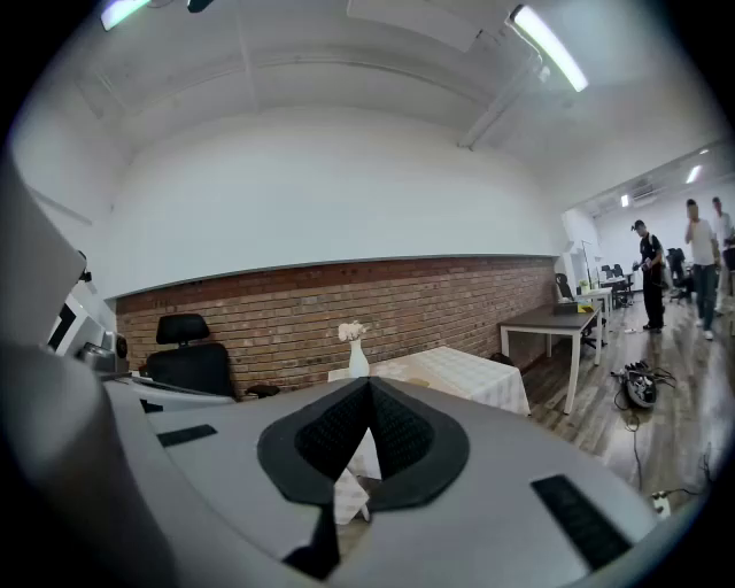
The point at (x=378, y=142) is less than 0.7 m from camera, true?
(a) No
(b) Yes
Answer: a
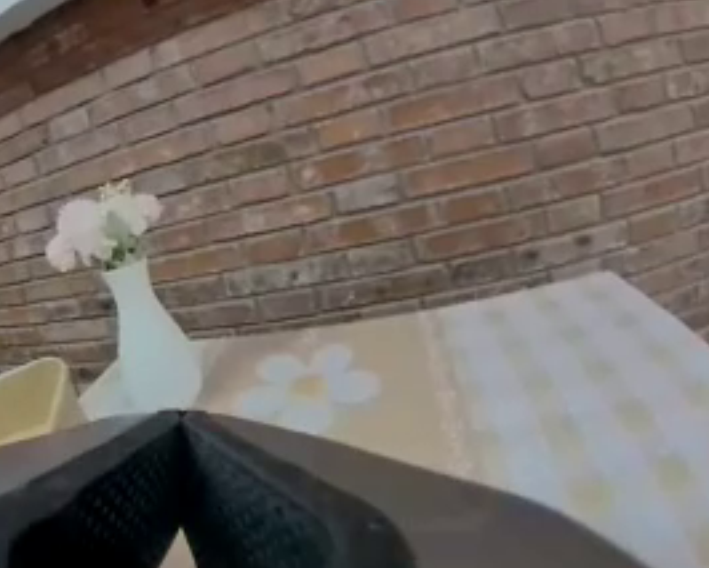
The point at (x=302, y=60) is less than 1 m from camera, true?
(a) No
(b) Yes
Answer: b
